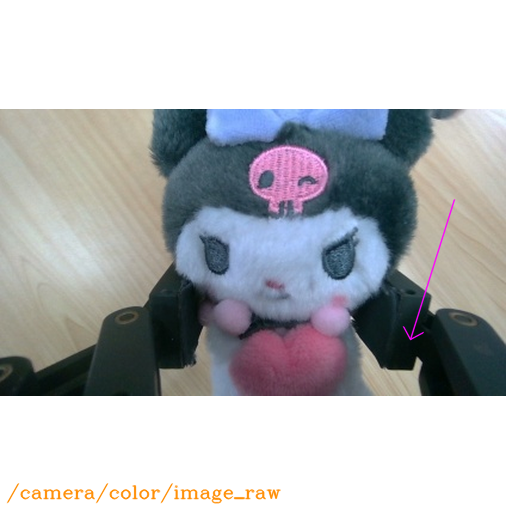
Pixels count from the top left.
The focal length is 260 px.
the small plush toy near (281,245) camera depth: 0.066 m.
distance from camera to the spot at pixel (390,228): 0.068 m.
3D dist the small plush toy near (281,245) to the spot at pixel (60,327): 0.270 m.
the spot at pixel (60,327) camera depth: 0.244 m.
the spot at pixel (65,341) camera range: 0.244 m.
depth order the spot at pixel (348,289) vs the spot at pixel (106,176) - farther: The spot at pixel (106,176).
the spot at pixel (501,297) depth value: 0.241 m.
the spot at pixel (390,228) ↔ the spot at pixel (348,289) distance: 0.020 m.
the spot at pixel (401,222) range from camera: 0.067 m.
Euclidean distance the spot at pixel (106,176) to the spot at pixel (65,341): 0.162 m.
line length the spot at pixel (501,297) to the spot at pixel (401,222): 0.266 m.
